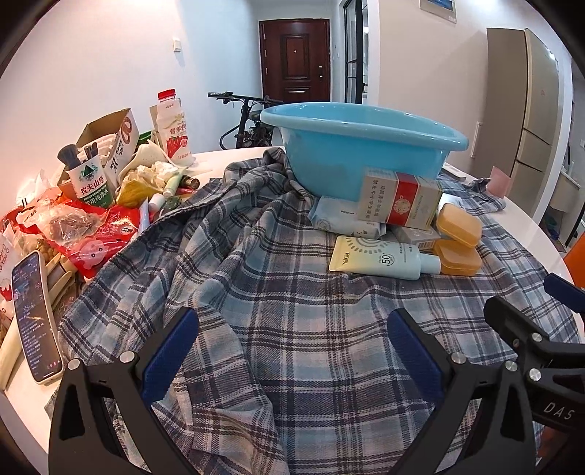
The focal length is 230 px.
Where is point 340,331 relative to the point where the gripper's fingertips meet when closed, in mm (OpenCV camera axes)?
(38, 32, 30)

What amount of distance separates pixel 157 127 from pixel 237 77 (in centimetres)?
226.8

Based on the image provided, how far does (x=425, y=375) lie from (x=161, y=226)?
0.25 metres

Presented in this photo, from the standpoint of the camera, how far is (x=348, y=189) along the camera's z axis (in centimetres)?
24.7

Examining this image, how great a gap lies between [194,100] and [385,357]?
5.497 feet

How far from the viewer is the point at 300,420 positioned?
0.11 metres

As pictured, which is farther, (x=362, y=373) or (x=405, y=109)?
(x=405, y=109)

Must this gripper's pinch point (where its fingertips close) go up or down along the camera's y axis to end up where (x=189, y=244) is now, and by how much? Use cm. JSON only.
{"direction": "up", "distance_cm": 3.5}

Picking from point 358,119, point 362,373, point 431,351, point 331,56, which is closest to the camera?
point 431,351

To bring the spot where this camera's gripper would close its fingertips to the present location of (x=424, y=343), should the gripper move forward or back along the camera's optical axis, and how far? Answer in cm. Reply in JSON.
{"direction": "back", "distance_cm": 5.8}

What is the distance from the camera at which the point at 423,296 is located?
0.18 m

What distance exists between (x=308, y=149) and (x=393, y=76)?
1478 mm

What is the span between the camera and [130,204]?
0.27m

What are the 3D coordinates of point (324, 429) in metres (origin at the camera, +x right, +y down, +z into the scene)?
(0.021, 0.118, 0.105)

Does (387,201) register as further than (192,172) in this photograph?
No

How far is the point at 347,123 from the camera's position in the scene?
17.2 cm

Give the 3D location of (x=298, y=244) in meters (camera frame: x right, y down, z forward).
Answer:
(0.008, 0.001, 0.241)

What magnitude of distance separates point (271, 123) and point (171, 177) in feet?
0.73

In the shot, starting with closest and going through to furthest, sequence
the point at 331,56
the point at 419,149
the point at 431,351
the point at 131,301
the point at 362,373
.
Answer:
the point at 431,351 → the point at 362,373 → the point at 131,301 → the point at 419,149 → the point at 331,56

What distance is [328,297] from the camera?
186 millimetres

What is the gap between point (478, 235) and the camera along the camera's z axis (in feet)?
0.61

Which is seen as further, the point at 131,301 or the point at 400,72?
the point at 400,72

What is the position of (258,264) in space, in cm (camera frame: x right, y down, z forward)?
(-3.2, 2.0, 21.5)

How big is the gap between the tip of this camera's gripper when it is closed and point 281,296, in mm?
58

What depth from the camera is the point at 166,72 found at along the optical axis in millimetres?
817

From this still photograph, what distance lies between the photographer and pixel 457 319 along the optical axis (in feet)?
0.51

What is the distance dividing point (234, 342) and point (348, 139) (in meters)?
0.20
